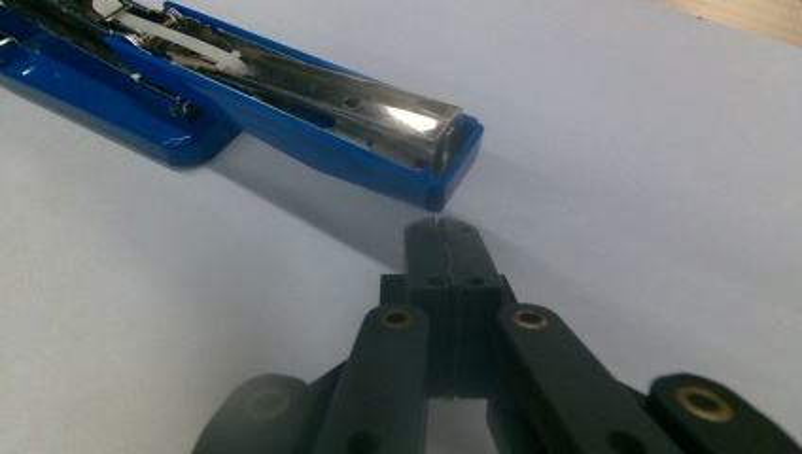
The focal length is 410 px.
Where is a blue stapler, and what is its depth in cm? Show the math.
Pixel: (165, 78)
Edges: (208, 159), (253, 35)
Size in pixels = √((253 − 208)² + (159 − 35)²) = 132 px
Actual size ≈ 4.3 cm
Distance from the camera = focal length × actual size / size in pixels = 410 × 4.3 / 132 = 13.4 cm
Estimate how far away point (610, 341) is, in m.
0.109
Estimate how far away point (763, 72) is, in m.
0.172
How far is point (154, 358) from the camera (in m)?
0.104
